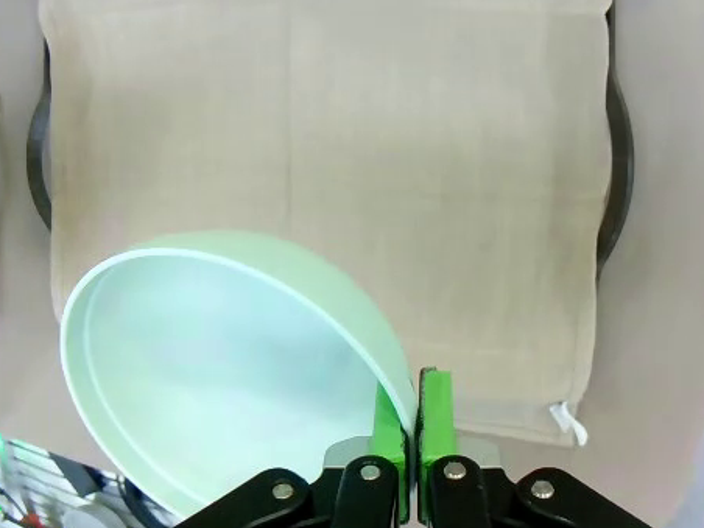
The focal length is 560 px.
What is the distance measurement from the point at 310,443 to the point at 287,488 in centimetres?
7.1

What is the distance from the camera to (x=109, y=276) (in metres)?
0.149

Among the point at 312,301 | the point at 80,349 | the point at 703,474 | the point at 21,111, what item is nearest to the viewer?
the point at 312,301

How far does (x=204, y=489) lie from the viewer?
0.586 ft

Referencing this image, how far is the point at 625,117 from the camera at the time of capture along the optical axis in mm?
277

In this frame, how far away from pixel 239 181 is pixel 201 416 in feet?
0.731

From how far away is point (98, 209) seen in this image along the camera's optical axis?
0.406 metres

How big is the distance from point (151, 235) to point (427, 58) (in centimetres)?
23.3

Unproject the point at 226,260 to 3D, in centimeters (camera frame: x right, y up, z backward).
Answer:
(-2.7, 0.1, -11.9)

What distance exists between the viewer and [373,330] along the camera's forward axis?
12.2 cm

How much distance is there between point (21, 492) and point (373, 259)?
82.1 centimetres

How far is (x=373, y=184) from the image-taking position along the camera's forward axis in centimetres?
35.1

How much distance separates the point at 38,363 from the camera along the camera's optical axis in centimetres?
49.2

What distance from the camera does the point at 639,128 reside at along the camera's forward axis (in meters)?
0.306

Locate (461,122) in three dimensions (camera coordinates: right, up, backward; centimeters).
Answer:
(6.5, 8.5, -32.6)

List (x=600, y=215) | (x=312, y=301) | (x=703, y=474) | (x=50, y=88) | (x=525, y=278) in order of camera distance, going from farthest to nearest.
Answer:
(x=703, y=474) → (x=50, y=88) → (x=525, y=278) → (x=600, y=215) → (x=312, y=301)

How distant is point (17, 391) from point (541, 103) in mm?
557

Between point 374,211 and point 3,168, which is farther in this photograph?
point 3,168

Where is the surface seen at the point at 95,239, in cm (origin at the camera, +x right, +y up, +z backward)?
(-20.1, 1.8, -41.2)

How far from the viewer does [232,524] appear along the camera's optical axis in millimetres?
95

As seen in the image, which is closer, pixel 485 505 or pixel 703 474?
pixel 485 505

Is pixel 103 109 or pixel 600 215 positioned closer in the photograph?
pixel 600 215

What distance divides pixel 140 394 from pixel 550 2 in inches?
11.45
